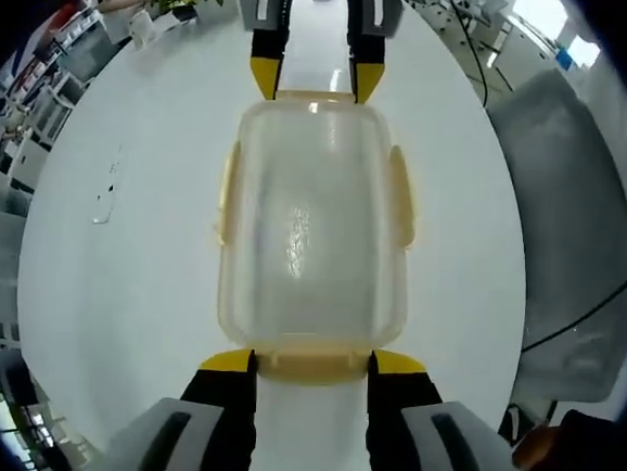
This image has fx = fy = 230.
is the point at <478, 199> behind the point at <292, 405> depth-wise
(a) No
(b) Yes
(b) Yes
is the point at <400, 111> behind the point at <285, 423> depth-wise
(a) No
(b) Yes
(b) Yes
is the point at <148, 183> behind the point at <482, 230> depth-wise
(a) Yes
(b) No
(a) Yes
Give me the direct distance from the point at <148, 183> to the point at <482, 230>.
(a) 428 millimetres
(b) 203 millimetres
(a) 428 millimetres
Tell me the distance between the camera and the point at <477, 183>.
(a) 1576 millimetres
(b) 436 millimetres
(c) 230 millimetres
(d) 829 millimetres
(c) 230 millimetres
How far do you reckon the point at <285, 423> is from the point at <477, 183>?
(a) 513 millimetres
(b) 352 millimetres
(b) 352 millimetres
